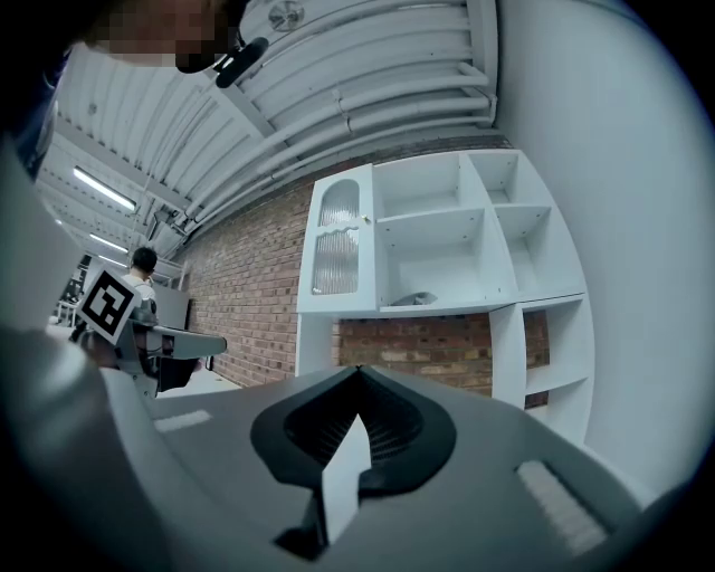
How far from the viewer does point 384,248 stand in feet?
2.390

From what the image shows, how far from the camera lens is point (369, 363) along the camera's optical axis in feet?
2.497

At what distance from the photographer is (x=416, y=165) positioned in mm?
646

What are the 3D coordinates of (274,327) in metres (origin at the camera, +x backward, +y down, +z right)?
(-1.014, 0.290, -0.558)

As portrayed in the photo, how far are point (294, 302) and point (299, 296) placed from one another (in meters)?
0.453

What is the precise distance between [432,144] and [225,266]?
2148 mm

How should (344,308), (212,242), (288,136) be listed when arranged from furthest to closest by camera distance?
(212,242), (288,136), (344,308)

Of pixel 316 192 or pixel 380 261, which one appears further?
pixel 316 192

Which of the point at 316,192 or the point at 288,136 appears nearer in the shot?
the point at 316,192

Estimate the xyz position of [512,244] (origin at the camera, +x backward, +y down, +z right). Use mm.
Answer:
(-599, -177, 685)

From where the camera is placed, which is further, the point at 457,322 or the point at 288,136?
the point at 288,136

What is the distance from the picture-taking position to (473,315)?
657 millimetres

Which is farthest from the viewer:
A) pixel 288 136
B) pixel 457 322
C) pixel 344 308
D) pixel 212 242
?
pixel 212 242

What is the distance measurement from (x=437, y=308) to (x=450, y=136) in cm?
136.7

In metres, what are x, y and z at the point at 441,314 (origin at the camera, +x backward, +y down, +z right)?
(-0.609, 0.120, 0.315)

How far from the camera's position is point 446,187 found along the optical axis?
73.6 centimetres

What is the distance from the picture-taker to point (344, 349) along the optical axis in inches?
32.39

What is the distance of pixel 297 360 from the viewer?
55.3 centimetres

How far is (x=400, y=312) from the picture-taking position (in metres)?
0.513

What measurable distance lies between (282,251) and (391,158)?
3.497ft

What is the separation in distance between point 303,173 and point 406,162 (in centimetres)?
115.1

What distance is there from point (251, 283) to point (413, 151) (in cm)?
159.0

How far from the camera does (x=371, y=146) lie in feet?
3.729
